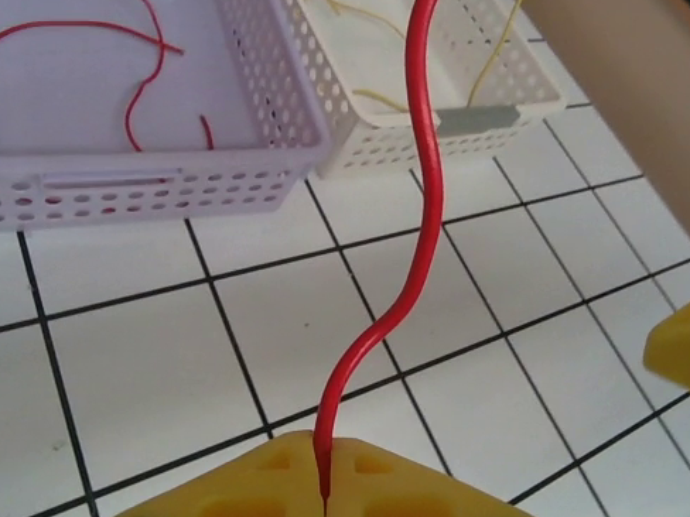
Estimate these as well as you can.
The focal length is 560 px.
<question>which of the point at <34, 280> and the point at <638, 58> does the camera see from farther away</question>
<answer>the point at <638, 58></answer>
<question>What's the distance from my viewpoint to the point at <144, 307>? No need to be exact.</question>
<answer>0.33 meters</answer>
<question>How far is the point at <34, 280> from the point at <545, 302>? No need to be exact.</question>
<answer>0.37 meters</answer>
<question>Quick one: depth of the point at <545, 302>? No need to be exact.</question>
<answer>0.46 meters</answer>
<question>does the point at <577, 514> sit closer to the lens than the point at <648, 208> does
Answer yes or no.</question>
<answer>yes</answer>
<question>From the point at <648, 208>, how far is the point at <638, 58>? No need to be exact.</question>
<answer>0.19 meters</answer>
